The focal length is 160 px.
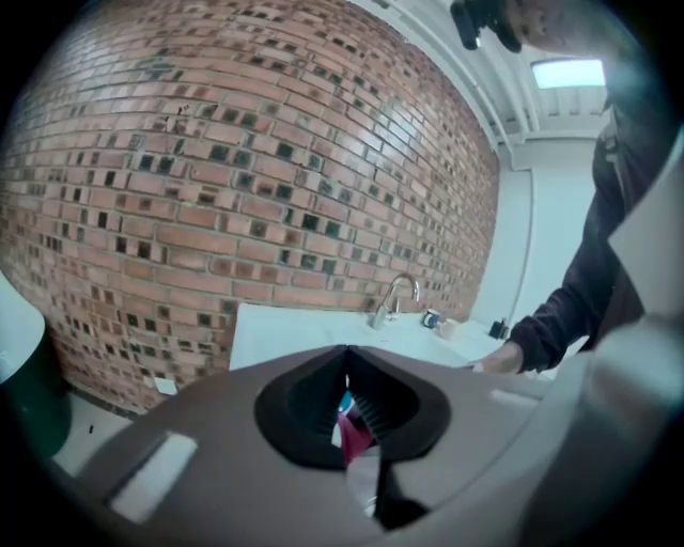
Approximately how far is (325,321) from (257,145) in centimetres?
59.1

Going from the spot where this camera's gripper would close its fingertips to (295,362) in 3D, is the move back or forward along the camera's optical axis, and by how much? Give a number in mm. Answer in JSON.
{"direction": "back", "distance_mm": 31}

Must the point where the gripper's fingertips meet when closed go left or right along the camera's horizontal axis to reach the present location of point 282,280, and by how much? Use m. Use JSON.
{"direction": "left", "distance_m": 0.199}

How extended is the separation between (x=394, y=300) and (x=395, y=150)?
2.188 feet

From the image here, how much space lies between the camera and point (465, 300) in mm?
1204

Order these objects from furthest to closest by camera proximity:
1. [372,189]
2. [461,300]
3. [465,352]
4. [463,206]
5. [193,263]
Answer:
[461,300] > [463,206] > [465,352] > [372,189] > [193,263]

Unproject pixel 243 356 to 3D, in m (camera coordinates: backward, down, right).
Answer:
(-0.297, 0.191, -0.221)

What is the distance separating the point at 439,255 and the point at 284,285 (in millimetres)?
826

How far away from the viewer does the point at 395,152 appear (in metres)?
0.553

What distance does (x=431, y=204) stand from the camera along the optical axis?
0.711m

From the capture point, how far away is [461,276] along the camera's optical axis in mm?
1047

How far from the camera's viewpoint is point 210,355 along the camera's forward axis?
0.424 metres

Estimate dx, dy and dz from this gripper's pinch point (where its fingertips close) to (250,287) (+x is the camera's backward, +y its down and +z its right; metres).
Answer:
(-0.337, 0.001, -0.289)

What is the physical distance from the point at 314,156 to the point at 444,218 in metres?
0.739

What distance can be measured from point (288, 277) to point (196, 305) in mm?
302

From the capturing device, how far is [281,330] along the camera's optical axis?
437mm

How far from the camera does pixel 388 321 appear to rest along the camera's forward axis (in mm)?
717

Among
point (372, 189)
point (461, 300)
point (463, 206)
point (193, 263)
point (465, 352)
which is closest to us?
point (193, 263)

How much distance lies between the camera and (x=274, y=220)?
43.2 cm

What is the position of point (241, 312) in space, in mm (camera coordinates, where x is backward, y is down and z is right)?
(-418, 125, -300)

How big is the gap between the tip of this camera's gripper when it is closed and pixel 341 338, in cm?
44.0

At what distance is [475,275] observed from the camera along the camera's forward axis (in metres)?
1.192

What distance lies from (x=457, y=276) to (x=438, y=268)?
1.022 ft

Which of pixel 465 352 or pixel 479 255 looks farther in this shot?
pixel 479 255

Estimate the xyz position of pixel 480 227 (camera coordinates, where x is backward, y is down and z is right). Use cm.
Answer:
(-106.6, -35.3, 112.4)

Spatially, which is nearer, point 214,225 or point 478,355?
point 214,225

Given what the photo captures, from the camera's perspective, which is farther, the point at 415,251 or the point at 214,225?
the point at 415,251
